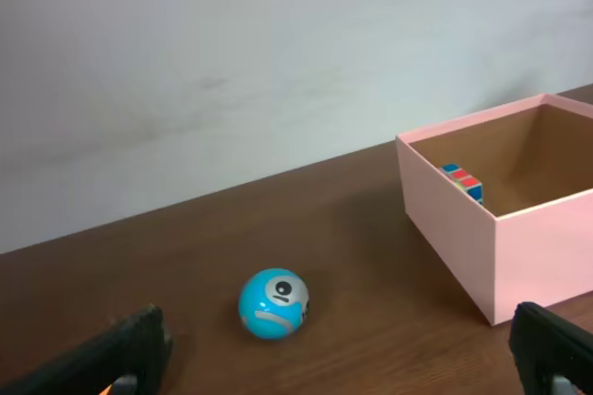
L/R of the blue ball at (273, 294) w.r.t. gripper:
left
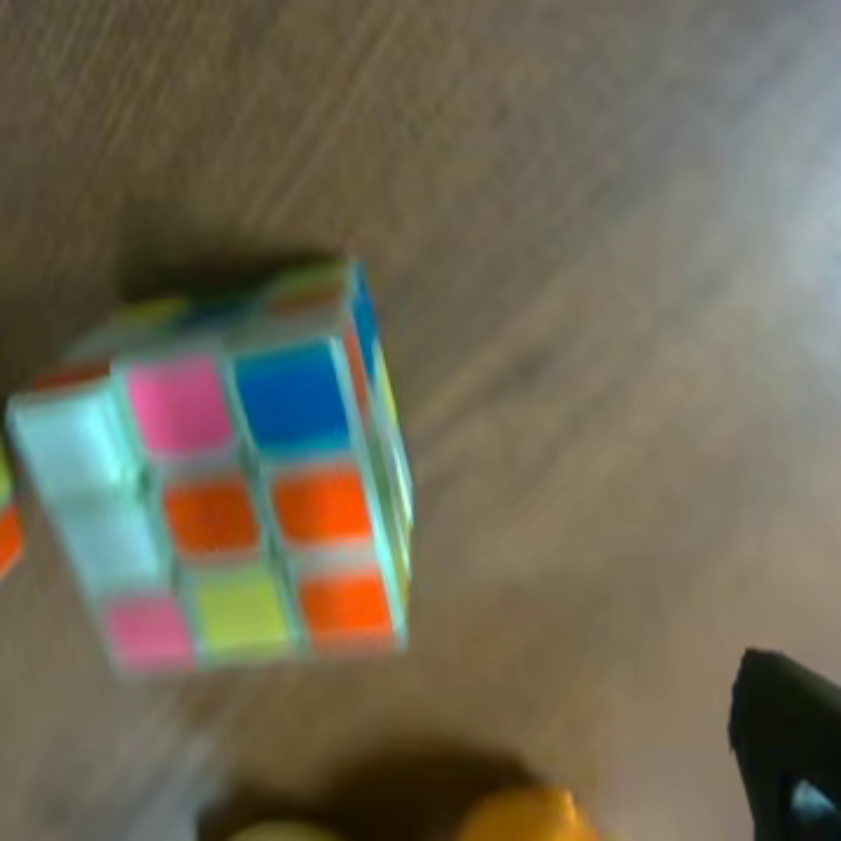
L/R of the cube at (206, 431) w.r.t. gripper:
left
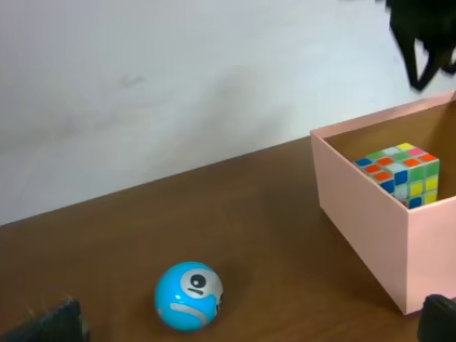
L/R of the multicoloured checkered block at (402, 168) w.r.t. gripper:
right
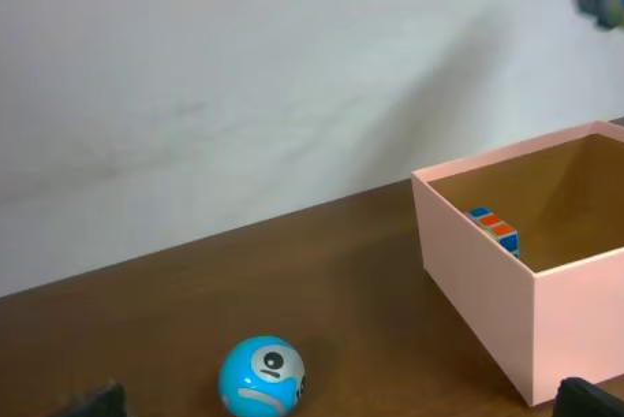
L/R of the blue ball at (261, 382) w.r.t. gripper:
left
